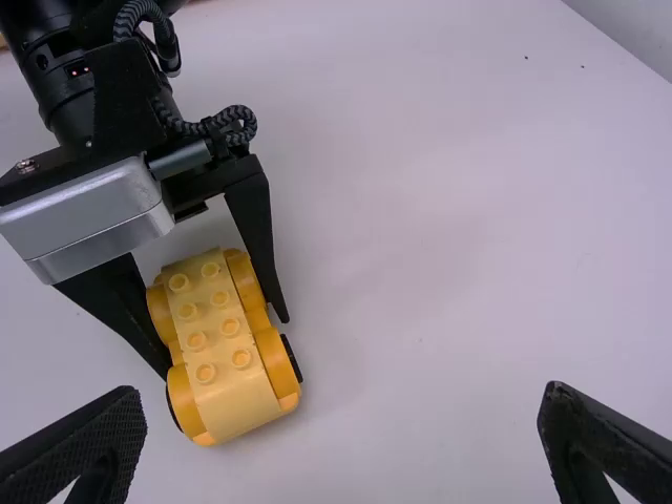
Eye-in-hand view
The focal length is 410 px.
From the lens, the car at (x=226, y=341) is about 19.1 centimetres away.
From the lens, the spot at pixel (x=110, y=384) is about 22.1 centimetres away.
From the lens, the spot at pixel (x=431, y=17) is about 38.7 centimetres away.
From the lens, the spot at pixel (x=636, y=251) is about 26.3 centimetres away.
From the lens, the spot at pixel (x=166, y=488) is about 19.8 centimetres away.
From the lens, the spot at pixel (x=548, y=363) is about 22.7 centimetres away.
